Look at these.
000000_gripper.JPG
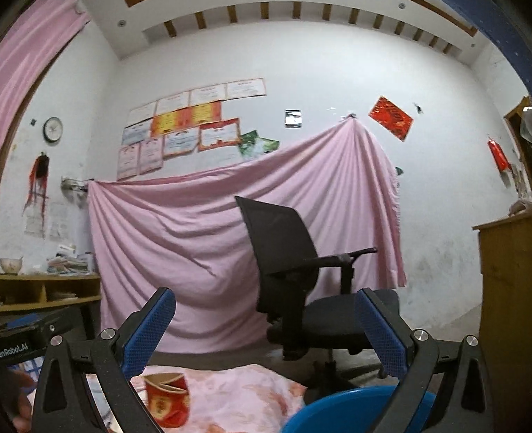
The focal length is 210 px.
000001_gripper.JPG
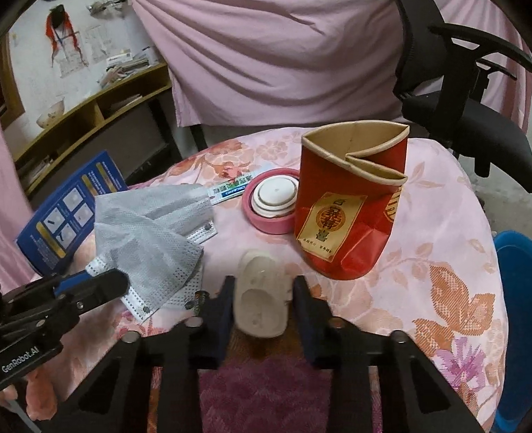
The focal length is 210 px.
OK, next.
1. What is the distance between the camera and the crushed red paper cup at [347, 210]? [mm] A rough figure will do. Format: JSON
{"answer_mm": 119}
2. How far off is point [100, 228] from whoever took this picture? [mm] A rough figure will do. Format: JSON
{"answer_mm": 111}
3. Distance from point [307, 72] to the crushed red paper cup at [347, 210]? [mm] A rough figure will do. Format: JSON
{"answer_mm": 856}
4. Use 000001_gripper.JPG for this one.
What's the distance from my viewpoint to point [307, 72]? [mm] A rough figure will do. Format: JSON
{"answer_mm": 727}
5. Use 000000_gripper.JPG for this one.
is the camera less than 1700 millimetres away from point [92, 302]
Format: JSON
{"answer": true}
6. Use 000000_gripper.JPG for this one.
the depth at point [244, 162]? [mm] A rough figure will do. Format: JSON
{"answer_mm": 1147}
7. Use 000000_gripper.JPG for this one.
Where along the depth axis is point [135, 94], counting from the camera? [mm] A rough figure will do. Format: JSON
{"answer_mm": 1426}
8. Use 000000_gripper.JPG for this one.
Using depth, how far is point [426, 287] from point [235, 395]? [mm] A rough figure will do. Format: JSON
{"answer_mm": 1379}
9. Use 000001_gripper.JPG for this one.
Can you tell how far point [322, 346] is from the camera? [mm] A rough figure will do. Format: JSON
{"answer_mm": 66}
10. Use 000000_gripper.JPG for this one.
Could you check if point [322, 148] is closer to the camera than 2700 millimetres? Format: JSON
{"answer": true}
